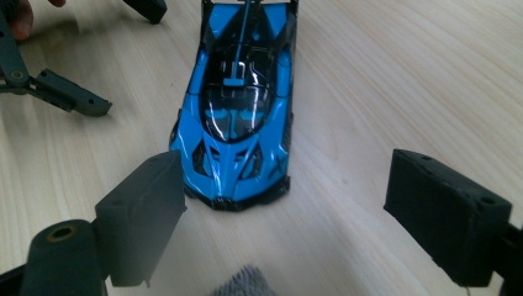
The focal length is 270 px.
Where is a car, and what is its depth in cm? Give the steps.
Pixel: (238, 116)
Edges: (182, 100), (290, 106)
Span in pixels = √((290 − 182)² + (106 − 100)²) = 108 px
Physical span ≈ 6.4 cm
Depth = focal length × physical span / span in pixels = 270 × 6.4 / 108 = 16.0 cm
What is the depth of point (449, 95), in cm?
17.5
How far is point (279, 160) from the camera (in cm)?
14.4
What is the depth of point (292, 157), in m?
0.164
